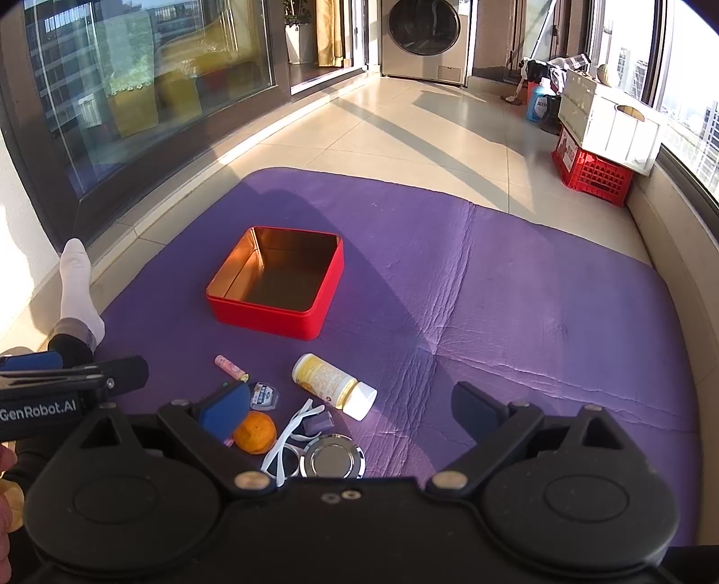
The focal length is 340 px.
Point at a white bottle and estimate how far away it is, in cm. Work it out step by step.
Pixel: (313, 373)
Edges: (295, 364), (370, 407)
Span in pixels = √((370 - 295)² + (407 - 364)²) = 86 px
Actual span ≈ 11.2 cm
Distance from the camera = focal length · actual span / span in pixels = 340 · 11.2 / 86 = 44.3 cm
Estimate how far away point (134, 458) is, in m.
0.06
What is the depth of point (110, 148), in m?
0.69
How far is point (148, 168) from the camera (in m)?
0.80
